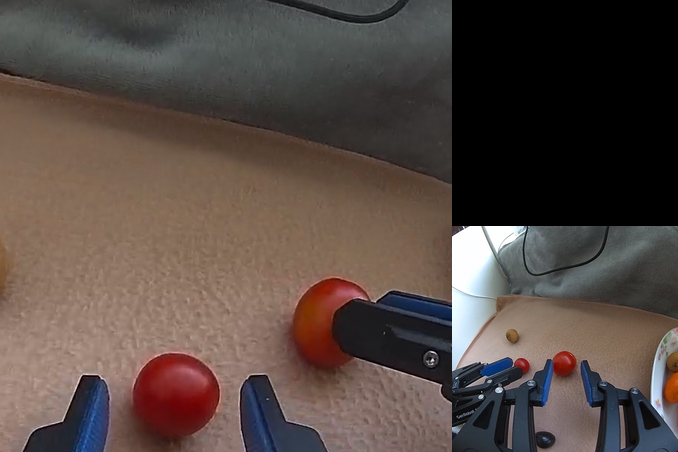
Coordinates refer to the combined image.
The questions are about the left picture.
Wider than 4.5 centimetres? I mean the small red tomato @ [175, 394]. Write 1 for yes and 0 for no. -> 0
